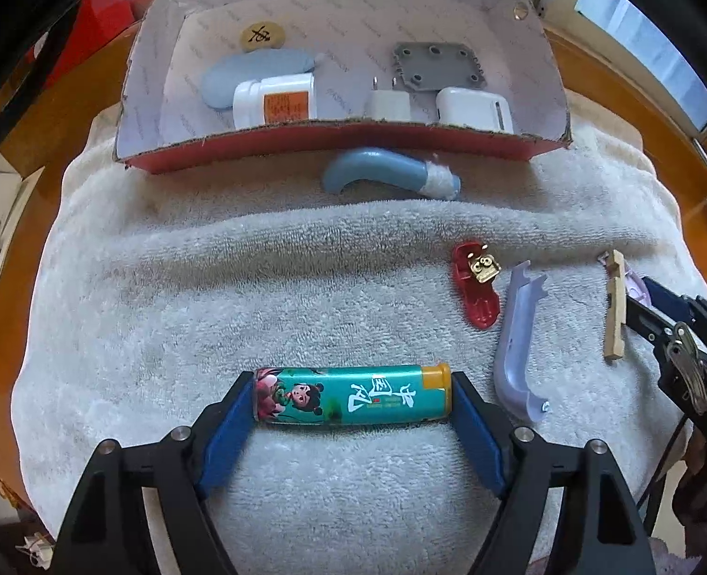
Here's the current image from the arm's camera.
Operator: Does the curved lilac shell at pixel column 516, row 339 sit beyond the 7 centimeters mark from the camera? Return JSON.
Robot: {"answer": true}
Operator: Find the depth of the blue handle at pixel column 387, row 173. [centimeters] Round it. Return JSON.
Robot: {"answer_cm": 13}
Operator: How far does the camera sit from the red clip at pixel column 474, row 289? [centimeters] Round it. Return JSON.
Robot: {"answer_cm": 13}
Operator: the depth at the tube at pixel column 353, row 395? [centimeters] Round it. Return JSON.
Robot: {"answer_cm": 10}
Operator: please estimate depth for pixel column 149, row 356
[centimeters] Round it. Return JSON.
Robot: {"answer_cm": 12}
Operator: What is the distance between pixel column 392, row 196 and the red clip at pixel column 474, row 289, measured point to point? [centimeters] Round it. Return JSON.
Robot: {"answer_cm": 7}
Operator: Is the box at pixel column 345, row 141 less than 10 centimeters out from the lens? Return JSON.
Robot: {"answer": false}
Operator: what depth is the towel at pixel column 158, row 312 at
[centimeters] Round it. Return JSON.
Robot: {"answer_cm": 12}
